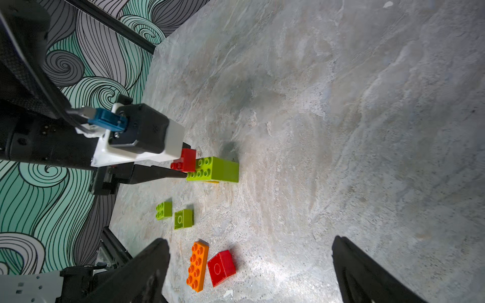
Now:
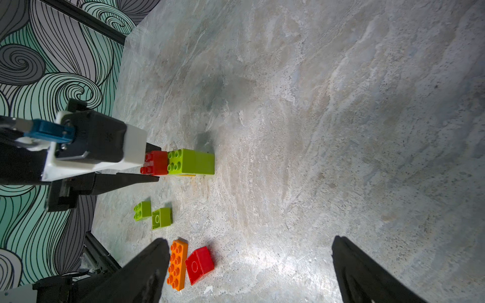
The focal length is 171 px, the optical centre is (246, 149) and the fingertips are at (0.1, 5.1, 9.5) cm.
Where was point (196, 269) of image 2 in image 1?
[218, 271]
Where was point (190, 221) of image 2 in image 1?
[212, 224]
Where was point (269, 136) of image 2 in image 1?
[297, 148]
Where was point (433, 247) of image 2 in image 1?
[471, 269]
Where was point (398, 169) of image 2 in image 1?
[433, 188]
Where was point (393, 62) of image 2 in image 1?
[427, 86]
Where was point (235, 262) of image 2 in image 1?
[257, 268]
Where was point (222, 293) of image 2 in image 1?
[243, 298]
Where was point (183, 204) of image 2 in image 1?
[205, 207]
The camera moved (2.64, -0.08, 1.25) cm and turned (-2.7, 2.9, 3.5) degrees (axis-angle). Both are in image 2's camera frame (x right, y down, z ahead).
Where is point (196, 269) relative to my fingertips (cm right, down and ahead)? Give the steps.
Same point in image 1: (218, 271)
Lens distortion: small
Corrected for the turn = (218, 271) rotated by (2.7, -2.9, -3.5) degrees = (217, 262)
Shift in x = 217 − 196 = 21 px
Pixels from centre = 217 − 246 = -29 px
Depth = (focal length × move right − pixels from centre × move ahead) / shift = (171 × 2.64 − (-29) × 1.25) / 21 = (451.44 − (-36.25)) / 21 = 487.69 / 21 = 23.2 cm
Right of the camera ≈ -6.9 cm
Down from the camera ≈ 15.2 cm
Offset = (right, down, depth) − fingertips = (-6.9, 15.2, 23.2) − (0.1, 5.1, 9.5) = (-7.0, 10.1, 13.7) cm
Is that point where the fingertips would close? no
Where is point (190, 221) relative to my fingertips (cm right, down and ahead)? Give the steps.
Same point in image 1: (212, 224)
Lens distortion: small
Corrected for the turn = (212, 224) rotated by (2.7, -2.9, -3.5) degrees = (208, 217)
Shift in x = 208 − 190 = 18 px
Pixels from centre = 208 − 246 = -38 px
Depth = (focal length × move right − pixels from centre × move ahead) / shift = (171 × 2.64 − (-38) × 1.25) / 18 = (451.44 − (-47.5)) / 18 = 498.94 / 18 = 27.7 cm
Right of the camera ≈ -9.2 cm
Down from the camera ≈ 10.9 cm
Offset = (right, down, depth) − fingertips = (-9.2, 10.9, 27.7) − (0.1, 5.1, 9.5) = (-9.3, 5.8, 18.2) cm
Is that point where the fingertips would close? no
